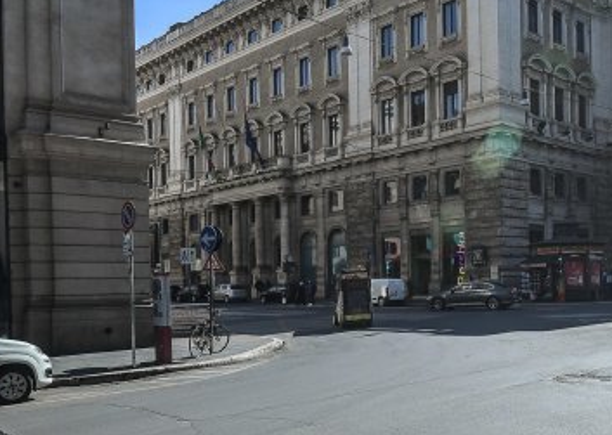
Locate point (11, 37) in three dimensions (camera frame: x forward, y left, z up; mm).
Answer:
(18955, 6707, 4026)

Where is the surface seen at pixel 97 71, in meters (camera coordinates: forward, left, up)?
(19.89, 5.03, 3.46)

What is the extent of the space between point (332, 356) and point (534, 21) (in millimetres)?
32656

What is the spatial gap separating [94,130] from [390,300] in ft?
86.5

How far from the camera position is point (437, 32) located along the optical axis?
147ft

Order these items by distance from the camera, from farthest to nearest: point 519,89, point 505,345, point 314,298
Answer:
point 314,298, point 519,89, point 505,345

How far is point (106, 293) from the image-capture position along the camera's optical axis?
18900 millimetres

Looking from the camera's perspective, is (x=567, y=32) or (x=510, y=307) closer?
(x=510, y=307)

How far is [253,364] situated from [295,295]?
3165cm

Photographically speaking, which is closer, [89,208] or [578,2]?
[89,208]

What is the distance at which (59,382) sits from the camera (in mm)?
13855

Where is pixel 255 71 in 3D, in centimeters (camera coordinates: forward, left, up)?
(5950, 356, 1059)

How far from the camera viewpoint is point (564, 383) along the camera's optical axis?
1095 centimetres

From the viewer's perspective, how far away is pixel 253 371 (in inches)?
580

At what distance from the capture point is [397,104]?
47.0 meters

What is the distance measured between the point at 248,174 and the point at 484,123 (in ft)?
73.6

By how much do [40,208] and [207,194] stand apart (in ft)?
146

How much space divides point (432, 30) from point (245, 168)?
19742 mm

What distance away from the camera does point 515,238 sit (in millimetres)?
40364

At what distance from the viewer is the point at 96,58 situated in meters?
19.9

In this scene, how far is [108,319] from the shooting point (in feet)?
61.7

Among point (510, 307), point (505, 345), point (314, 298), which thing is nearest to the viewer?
point (505, 345)
